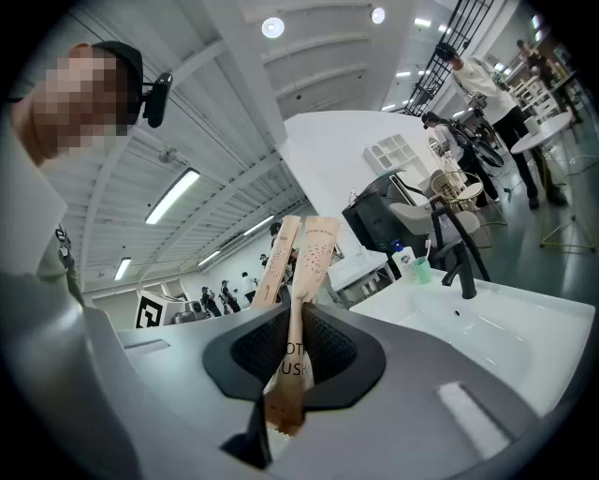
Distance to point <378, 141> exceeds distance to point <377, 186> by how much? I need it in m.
1.15

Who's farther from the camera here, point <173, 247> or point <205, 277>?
point <205, 277>

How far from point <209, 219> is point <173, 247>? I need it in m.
1.35

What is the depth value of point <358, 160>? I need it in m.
2.54

